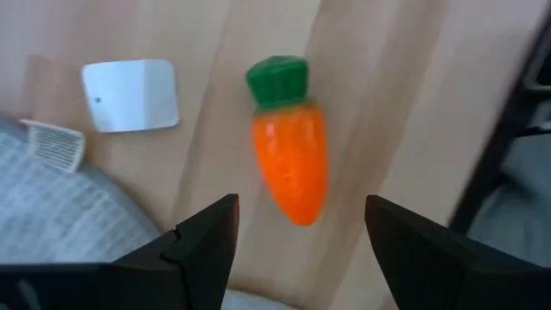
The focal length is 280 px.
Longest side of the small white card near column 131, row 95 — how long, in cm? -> 5.4 cm
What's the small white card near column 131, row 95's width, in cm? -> 3.8 cm
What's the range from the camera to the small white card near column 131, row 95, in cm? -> 14.8 cm
